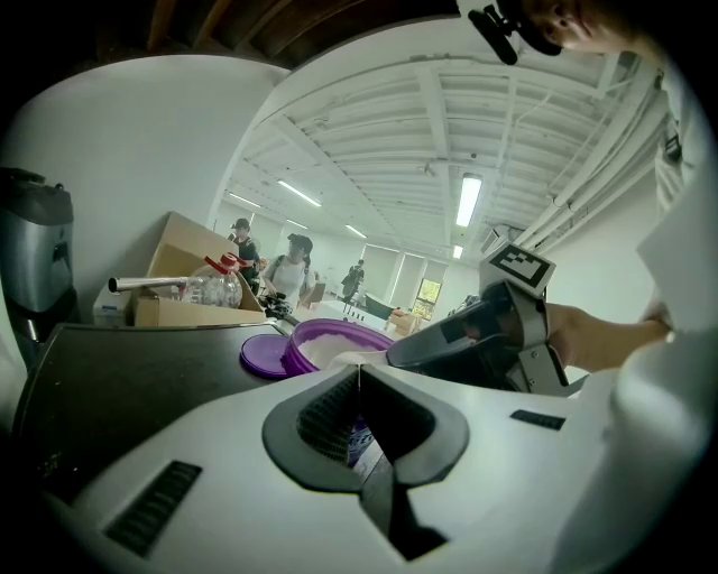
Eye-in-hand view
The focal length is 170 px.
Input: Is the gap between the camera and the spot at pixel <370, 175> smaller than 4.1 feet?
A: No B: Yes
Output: A: No
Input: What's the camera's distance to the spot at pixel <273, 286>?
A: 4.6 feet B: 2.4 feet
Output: A: 4.6 feet
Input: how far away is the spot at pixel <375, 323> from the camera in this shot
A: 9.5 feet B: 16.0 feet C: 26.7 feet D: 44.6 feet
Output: A: 9.5 feet
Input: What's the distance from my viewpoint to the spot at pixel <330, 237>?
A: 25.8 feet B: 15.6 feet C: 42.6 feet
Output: B: 15.6 feet
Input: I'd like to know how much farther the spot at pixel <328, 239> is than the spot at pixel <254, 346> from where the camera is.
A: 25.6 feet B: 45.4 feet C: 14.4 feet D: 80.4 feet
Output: C: 14.4 feet
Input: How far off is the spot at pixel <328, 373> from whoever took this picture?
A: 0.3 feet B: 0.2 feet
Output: A: 0.3 feet
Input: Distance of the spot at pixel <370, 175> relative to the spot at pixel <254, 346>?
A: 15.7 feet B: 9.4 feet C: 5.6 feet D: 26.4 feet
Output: B: 9.4 feet
